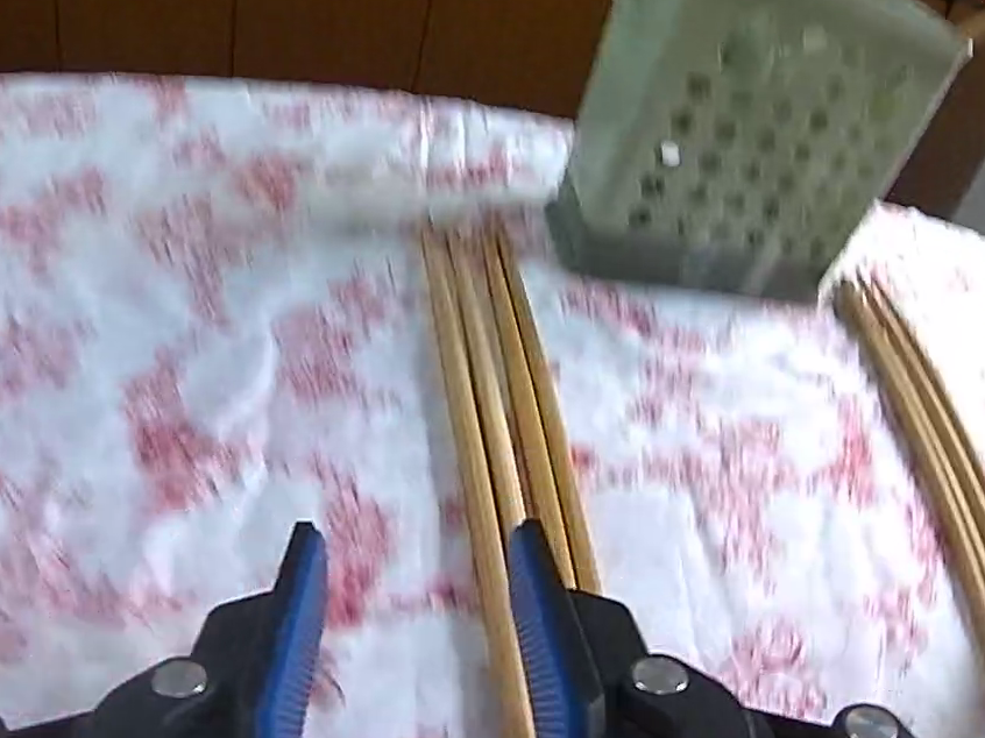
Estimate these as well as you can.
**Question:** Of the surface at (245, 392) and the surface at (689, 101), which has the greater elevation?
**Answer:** The surface at (689, 101)

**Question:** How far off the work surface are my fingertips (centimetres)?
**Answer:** 4.3 centimetres

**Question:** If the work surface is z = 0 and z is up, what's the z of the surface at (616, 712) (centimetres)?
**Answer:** 8.3 centimetres

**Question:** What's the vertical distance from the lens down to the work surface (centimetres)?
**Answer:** 15.9 centimetres

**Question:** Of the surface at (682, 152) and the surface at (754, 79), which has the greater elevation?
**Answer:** The surface at (754, 79)

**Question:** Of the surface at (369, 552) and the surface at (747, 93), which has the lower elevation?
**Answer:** The surface at (369, 552)

